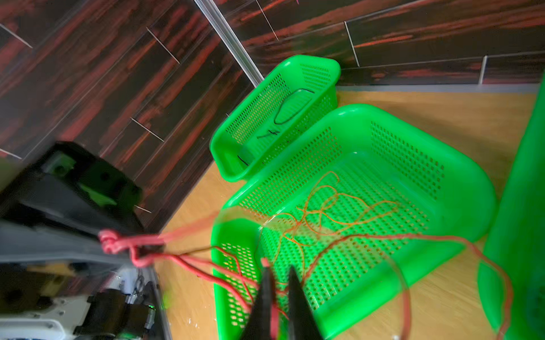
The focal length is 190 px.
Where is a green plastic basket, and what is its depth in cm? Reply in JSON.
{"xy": [294, 97], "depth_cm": 62.7}
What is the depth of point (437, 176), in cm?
24.5
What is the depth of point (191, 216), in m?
0.621
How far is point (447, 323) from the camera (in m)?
0.220
